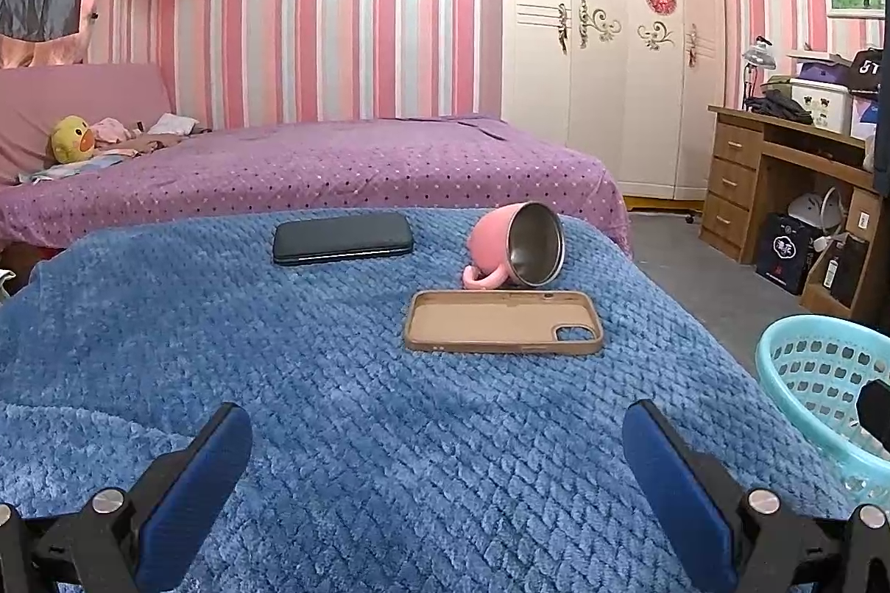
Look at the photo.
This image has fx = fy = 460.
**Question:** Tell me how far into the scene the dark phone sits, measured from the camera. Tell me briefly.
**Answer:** Around 49.3 centimeters.

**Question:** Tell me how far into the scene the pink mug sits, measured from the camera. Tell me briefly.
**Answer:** Around 44.8 centimeters.

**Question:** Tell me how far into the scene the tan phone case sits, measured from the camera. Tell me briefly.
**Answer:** Around 35.5 centimeters.

